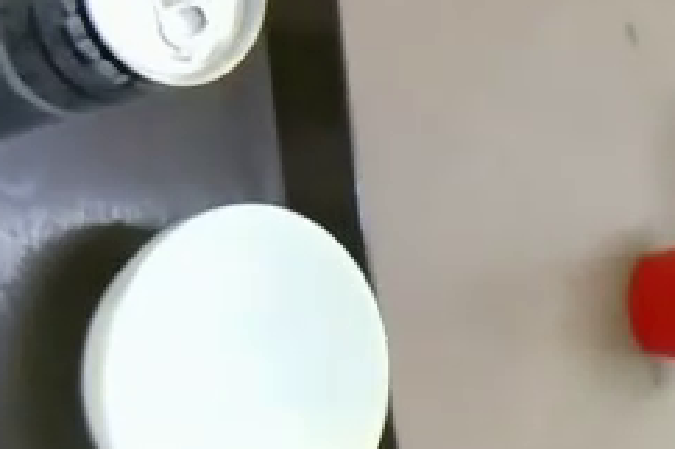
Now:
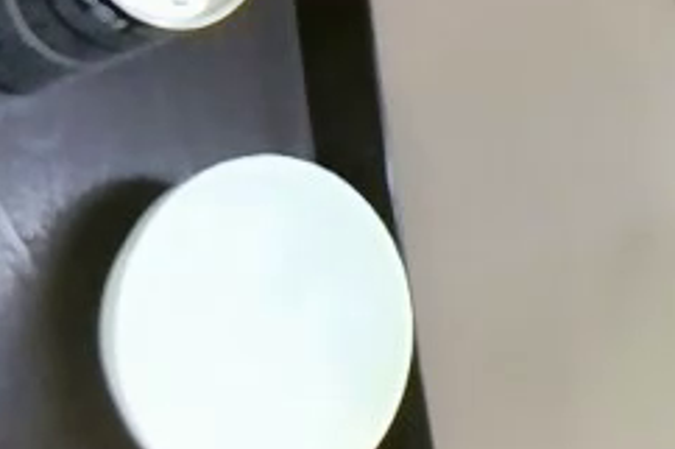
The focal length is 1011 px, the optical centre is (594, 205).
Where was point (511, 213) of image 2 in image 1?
[473, 254]
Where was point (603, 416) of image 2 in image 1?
out of view
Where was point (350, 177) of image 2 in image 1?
[329, 224]
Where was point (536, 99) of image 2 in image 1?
[497, 140]
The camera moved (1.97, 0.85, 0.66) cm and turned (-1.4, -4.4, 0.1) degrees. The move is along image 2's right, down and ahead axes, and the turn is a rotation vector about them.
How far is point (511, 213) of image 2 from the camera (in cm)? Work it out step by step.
In image 1: (473, 254)
Lens distortion: small
With the camera's turn undone = (473, 254) rotated by (1.4, 4.4, -0.1) degrees = (551, 229)
Shift in x = 551 − 511 = 40 px
Pixels from centre = 551 − 594 = -43 px
Depth = (focal length × move right − pixels from centre × move ahead) ÷ shift = (1011 × 1.97 − (-43) × 0.66) ÷ 40 = (1991.67 − (-28.38)) ÷ 40 = 2020.05 ÷ 40 = 50.5 cm
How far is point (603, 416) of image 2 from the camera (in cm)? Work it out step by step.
In image 1: out of view, so can't triangulate
Estimated depth ≈ 54.9 cm
